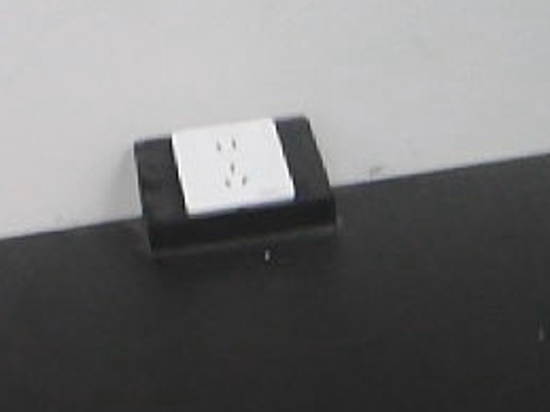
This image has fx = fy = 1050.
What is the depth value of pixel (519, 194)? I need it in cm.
85.2 cm
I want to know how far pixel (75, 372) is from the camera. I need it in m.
0.631 m
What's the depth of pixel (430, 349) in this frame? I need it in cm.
63.0 cm
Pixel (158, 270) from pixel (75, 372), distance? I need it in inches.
6.0 in
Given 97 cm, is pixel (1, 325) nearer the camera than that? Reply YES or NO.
YES
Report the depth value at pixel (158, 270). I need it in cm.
77.0 cm
